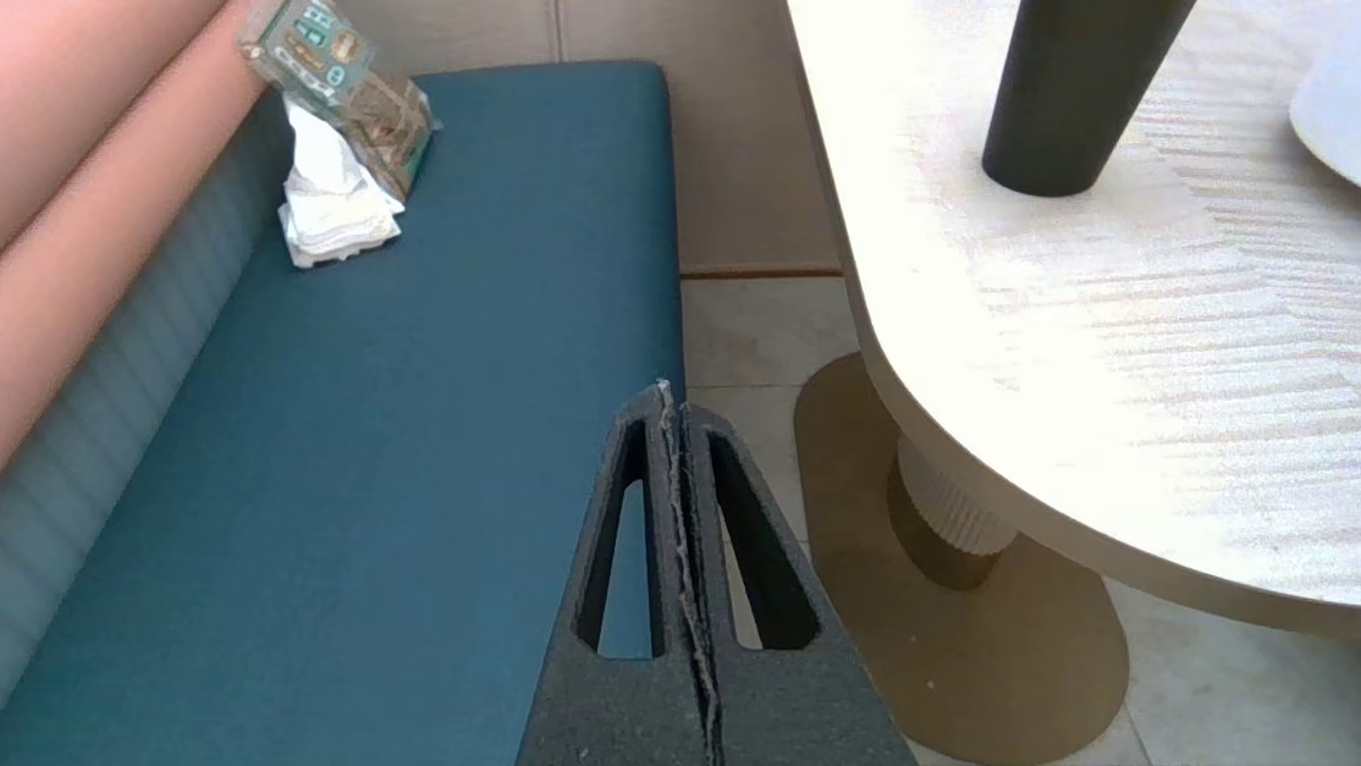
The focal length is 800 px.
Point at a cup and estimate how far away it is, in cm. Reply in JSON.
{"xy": [1069, 98], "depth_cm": 39.5}
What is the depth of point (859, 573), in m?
1.11
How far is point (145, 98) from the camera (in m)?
0.71
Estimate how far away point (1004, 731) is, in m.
0.97
